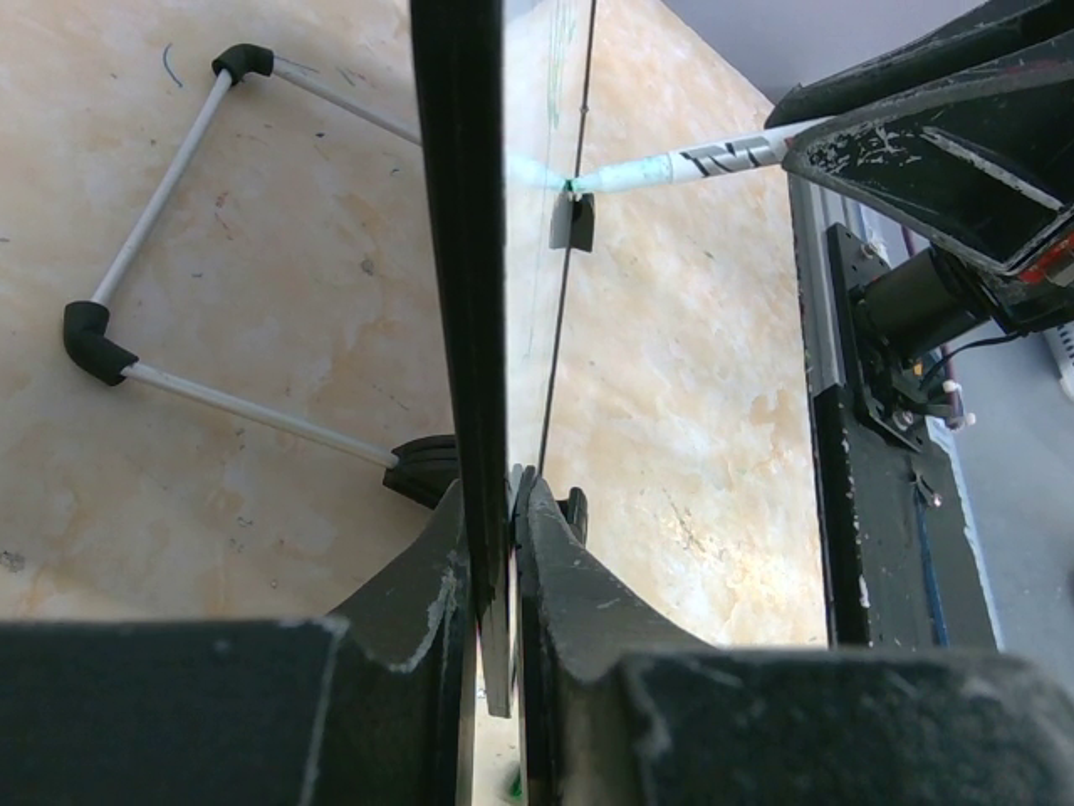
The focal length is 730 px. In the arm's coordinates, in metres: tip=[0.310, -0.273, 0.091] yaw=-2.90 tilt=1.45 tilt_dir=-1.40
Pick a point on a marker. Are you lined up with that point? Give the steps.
Marker: at (732, 155)
Where the gripper would land, going straight down: (353, 604)
Gap right in the image ≈ 0.061 m
Gap up in the image ≈ 0.109 m
Image right, in the arm's axes = (cos(yaw), sin(yaw)) = (cos(-2.90), sin(-2.90)) = (-0.971, -0.239)
Image up, in the arm's axes = (-sin(yaw), cos(yaw)) = (0.239, -0.971)
Move = gap right × image right + gap up × image up = 0.061 × (-0.971, -0.239) + 0.109 × (0.239, -0.971) = (-0.033, -0.120) m
Target = tip + move = (0.310, -0.273) + (-0.033, -0.120) = (0.277, -0.393) m
Distance to move = √((-0.033)² + (-0.120)²) = 0.124 m
Lined up (within 0.02 m)? 0.124 ≥ 0.02, so no
